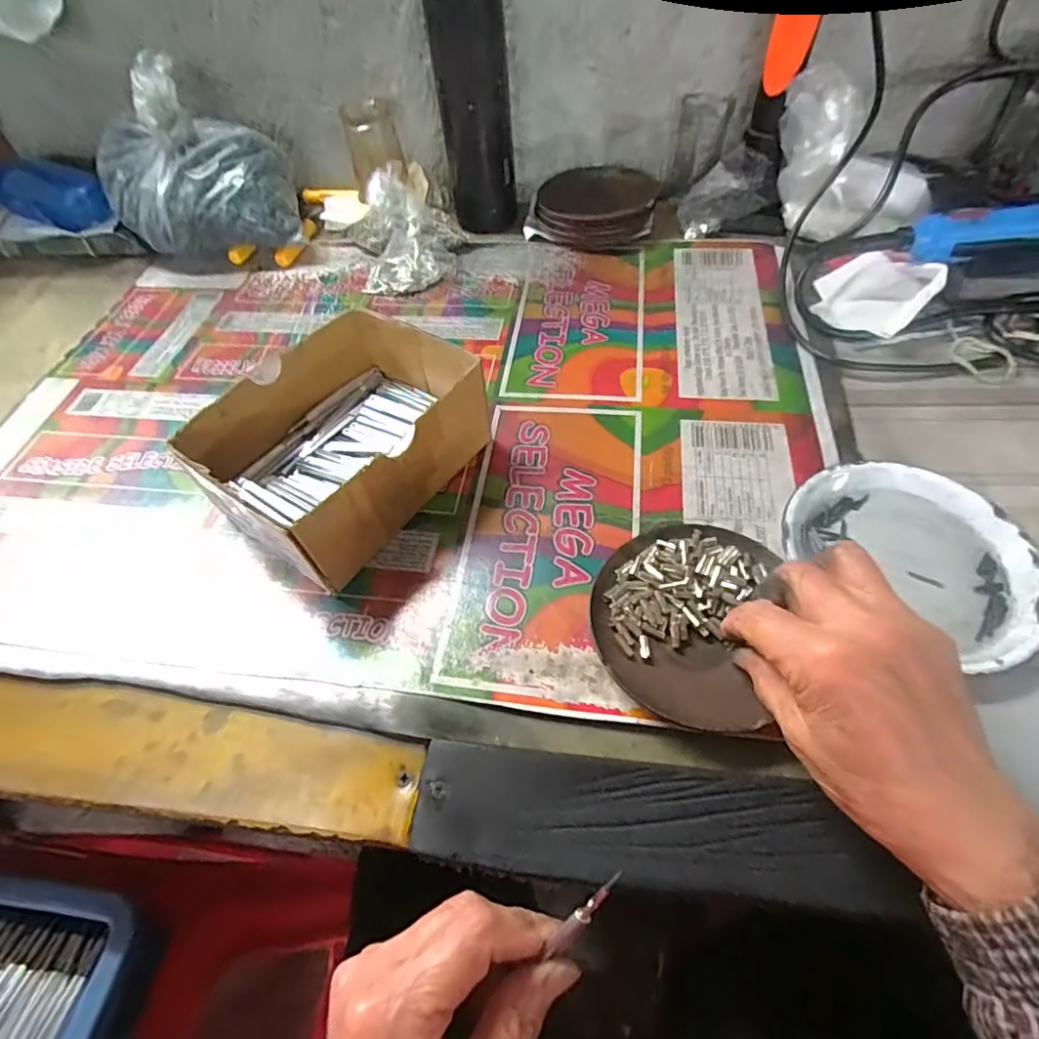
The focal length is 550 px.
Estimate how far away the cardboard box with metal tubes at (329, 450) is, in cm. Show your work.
Edges: (442, 339), (245, 536)
Real span ≈ 18.2 cm
Span in the image = √((442 - 245)² + (536 - 339)²) = 279 px
Depth = focal length · real span / span in the image = 550 · 18.2 / 279 = 35.9 cm
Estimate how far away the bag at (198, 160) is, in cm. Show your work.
Edges: (118, 116), (282, 246)
Real span ≈ 20.3 cm
Span in the image = √((282 - 118)² + (246 - 116)²) = 209 px
Depth = focal length · real span / span in the image = 550 · 20.3 / 209 = 53.4 cm
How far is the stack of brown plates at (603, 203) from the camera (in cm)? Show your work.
Edges: (532, 207), (655, 207)
Real span ≈ 12.4 cm
Span in the image = 655 - 532 = 123 px
Depth = focal length · real span / span in the image = 550 · 12.4 / 123 = 55.4 cm
